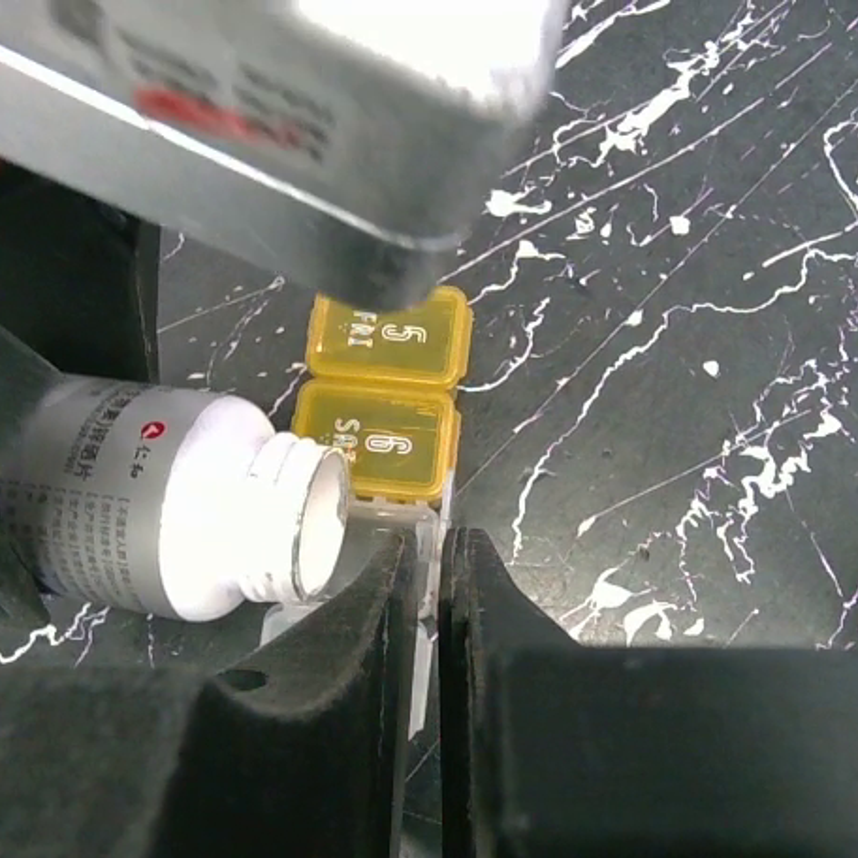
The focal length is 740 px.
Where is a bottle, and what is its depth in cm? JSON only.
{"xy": [157, 499], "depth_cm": 14.2}
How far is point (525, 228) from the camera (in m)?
0.230
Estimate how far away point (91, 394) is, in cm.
15.4
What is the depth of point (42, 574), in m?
0.150
